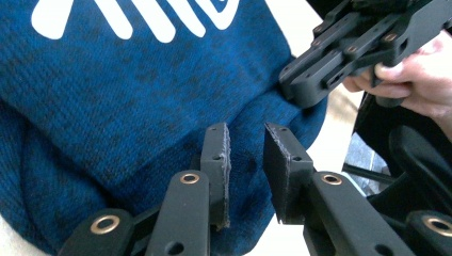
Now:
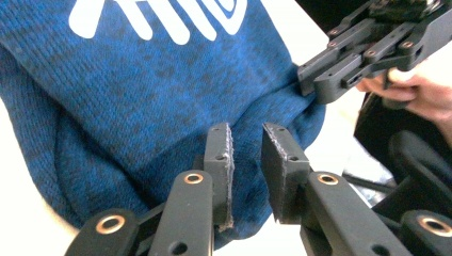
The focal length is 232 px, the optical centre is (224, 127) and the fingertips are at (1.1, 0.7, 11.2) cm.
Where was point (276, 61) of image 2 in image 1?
[271, 56]
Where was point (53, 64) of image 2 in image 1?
[12, 70]
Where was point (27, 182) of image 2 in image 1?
out of view
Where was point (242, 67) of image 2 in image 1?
[233, 66]
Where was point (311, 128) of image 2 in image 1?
[310, 129]
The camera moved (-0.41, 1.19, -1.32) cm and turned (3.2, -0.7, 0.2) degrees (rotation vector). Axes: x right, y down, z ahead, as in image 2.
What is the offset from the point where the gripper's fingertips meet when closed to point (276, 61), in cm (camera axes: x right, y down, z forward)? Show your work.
Same point in image 1: (271, 56)
Lens distortion: small
Corrected for the turn = (271, 56) rotated by (-3.2, 0.7, -0.2) degrees = (273, 70)
Disparity in y = 70 - 61 = 9 px, too small to triangulate
Depth by eye: about 20.3 cm
Right of the camera = (x - centre x) * depth / focal length = (276 - 224) * 20.3 / 232 = 4.6 cm
Down from the camera = (y - centre y) * depth / focal length = (61 - 127) * 20.3 / 232 = -5.8 cm
From the fingertips = (right, down, depth) - fingertips = (4.6, -5.8, 20.3) - (1.1, 0.7, 11.2) = (3.5, -6.5, 9.1) cm
Is that point where the fingertips would close? no
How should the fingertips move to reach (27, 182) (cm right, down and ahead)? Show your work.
Same point in image 1: out of view, so can't triangulate
Depth by eye: about 9.8 cm
Right of the camera = (x - centre x) * depth / focal length = (27 - 224) * 9.8 / 232 = -8.3 cm
Down from the camera = (y - centre y) * depth / focal length = (182 - 127) * 9.8 / 232 = 2.3 cm
From the fingertips = (right, down, depth) - fingertips = (-8.3, 2.3, 9.8) - (1.1, 0.7, 11.2) = (-9.4, 1.6, -1.4) cm
Is that point where the fingertips would close? no
